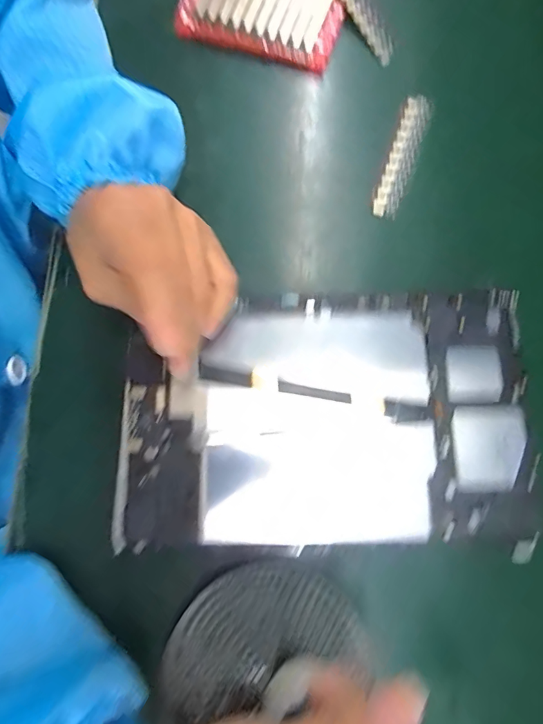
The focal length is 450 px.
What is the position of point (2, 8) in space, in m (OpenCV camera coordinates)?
(-0.158, -0.208, 0.260)

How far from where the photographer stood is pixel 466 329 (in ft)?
0.909

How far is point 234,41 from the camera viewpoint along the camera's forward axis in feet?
1.140

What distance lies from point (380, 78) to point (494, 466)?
0.601 m

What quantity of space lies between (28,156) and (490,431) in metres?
0.309

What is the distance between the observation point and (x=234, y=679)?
9.97 inches

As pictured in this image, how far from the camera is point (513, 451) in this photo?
0.264 meters

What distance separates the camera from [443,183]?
56.4 cm

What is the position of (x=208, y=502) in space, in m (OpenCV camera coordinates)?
(-0.036, 0.081, 0.257)

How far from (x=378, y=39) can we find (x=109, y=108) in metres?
0.226

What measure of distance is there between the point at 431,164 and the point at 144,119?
434 millimetres

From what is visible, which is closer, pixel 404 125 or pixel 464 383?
pixel 464 383

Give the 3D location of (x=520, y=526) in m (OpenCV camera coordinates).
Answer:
(0.140, 0.093, 0.253)

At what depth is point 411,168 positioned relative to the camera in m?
0.336

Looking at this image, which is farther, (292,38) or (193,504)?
(292,38)

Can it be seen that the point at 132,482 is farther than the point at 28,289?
No

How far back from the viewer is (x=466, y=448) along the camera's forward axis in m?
0.263

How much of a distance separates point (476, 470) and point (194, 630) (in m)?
0.188

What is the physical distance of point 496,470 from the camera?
0.261 metres

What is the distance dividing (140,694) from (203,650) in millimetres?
44

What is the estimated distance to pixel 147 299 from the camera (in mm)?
196
